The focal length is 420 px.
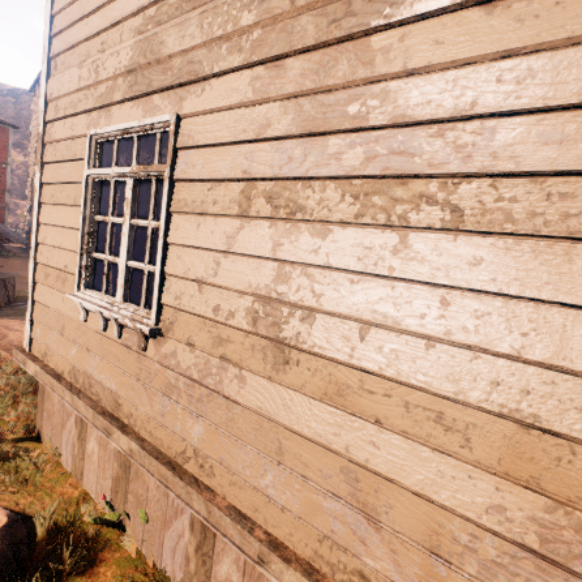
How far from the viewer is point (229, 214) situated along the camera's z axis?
8.19 ft

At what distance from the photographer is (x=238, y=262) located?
2.46 meters

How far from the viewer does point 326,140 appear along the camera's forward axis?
2.04 meters

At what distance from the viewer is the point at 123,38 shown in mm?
3448

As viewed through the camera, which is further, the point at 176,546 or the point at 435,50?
the point at 176,546

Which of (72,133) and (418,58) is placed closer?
(418,58)

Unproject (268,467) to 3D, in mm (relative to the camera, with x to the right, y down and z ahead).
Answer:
(-123, 966, 2265)

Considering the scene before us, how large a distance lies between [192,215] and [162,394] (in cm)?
126

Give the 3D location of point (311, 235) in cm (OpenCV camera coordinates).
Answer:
(10, -28, 209)

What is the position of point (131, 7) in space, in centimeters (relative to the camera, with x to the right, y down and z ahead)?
(-125, -222, 334)

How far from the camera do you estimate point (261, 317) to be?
2.31 meters

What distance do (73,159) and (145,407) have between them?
2.52m

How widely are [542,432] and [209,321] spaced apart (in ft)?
6.13

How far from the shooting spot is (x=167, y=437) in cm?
293

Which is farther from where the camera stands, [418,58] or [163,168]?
[163,168]

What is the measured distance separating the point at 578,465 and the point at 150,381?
8.60ft

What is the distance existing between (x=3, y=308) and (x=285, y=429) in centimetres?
1207

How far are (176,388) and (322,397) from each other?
1265 millimetres

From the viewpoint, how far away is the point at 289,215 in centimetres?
218

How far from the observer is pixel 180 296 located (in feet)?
9.28

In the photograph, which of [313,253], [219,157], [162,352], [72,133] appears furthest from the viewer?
[72,133]

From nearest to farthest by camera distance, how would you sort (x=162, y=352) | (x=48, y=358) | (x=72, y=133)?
(x=162, y=352) → (x=72, y=133) → (x=48, y=358)

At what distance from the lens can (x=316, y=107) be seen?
208 cm
